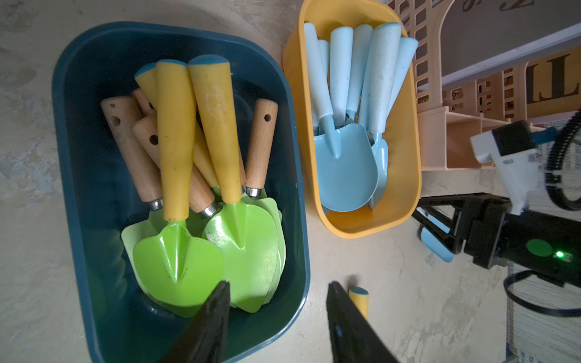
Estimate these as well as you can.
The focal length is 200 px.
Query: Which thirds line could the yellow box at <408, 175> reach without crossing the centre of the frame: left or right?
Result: right
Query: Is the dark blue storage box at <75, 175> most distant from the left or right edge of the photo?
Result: right
